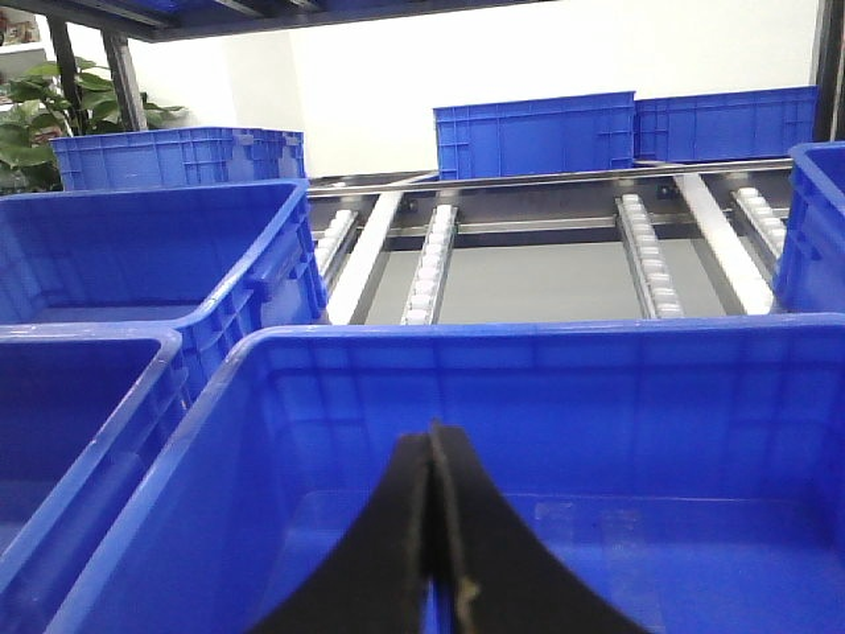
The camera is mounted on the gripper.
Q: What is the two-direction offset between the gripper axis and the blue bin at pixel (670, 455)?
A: right: 18.1 centimetres / down: 20.0 centimetres
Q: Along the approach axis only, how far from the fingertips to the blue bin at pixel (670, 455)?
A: 30.5 centimetres
